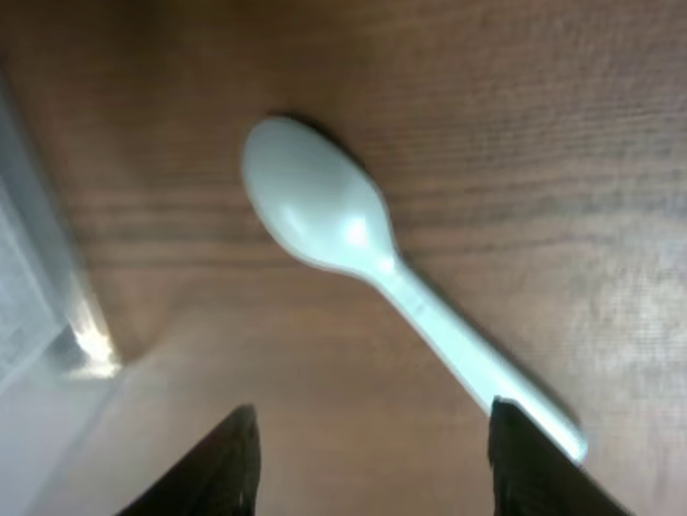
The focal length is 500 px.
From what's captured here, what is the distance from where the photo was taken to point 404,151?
142mm

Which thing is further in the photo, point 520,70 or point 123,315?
point 123,315

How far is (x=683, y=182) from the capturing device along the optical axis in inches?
5.25

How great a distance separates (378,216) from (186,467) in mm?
96

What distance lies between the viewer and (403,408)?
7.42 inches

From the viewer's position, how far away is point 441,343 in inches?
6.75

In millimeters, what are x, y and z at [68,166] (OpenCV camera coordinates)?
(-88, -29, 163)

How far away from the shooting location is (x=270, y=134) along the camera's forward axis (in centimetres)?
14.5

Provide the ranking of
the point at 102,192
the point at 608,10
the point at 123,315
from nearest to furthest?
the point at 608,10 → the point at 102,192 → the point at 123,315

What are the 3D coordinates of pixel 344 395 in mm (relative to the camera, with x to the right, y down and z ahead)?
(0, 52, 190)

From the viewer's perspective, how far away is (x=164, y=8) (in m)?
0.135

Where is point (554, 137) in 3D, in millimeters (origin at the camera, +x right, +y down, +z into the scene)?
(57, -33, 133)

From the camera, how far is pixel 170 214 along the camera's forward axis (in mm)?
165

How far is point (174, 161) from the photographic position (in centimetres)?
15.6

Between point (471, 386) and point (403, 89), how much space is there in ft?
0.345

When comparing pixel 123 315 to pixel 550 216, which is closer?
pixel 550 216

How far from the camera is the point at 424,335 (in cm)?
17.1

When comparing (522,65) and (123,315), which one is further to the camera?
(123,315)

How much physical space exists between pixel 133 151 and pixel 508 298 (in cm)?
12.6

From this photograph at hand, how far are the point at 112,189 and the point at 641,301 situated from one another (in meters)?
0.171

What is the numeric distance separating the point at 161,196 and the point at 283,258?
0.143ft

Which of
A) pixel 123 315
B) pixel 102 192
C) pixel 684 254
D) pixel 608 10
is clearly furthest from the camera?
pixel 123 315

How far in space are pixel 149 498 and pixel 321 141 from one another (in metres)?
0.104
